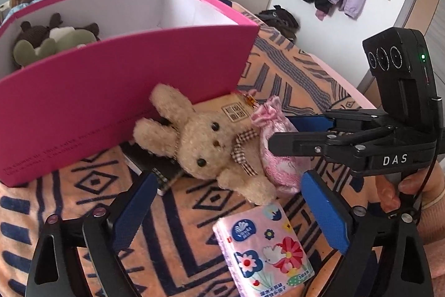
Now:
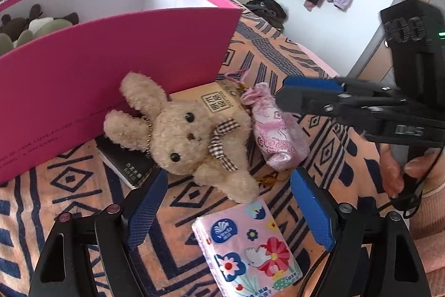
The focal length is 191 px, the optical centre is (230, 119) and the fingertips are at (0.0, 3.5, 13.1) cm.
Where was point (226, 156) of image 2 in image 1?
[247, 162]
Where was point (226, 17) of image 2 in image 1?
[245, 33]
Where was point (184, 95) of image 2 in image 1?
[206, 106]
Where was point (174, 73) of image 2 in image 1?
[196, 85]
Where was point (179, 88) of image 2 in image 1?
[201, 99]
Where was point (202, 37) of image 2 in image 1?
[224, 53]
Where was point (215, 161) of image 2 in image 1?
[236, 166]
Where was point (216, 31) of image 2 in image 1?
[236, 47]
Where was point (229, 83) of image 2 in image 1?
[247, 95]
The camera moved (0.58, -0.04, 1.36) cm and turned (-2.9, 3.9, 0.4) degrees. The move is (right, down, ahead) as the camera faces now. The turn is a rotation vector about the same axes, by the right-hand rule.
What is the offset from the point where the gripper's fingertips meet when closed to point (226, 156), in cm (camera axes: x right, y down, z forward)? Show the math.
In image 1: (247, 162)
Lens distortion: small
With the camera's turn undone = (247, 162) rotated by (2.9, -3.9, -0.4) degrees = (234, 152)
Disparity in x = 234 - 226 = 8 px, too small to triangulate
Depth ~ 13.6 cm
Right of the camera = (x - centre x) * depth / focal length = (226 - 230) * 13.6 / 191 = -0.3 cm
Down from the camera = (y - centre y) * depth / focal length = (156 - 119) * 13.6 / 191 = 2.6 cm
Offset = (right, down, depth) - fingertips = (-0.3, 2.6, 13.6) - (0.0, 3.5, 13.1) = (-0.3, -0.9, 0.5) cm
Would closing now pinch that exact spot? maybe
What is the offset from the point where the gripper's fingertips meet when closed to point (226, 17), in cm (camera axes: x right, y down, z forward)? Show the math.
In image 1: (245, 33)
Lens distortion: too large to triangulate
Depth ~ 14.7 cm
Right of the camera ~ -0.3 cm
Down from the camera ~ -8.8 cm
Offset = (right, down, depth) - fingertips = (-0.3, -8.8, 14.7) - (0.0, 3.5, 13.1) = (-0.3, -12.3, 1.6) cm
Would closing now pinch that exact spot? no
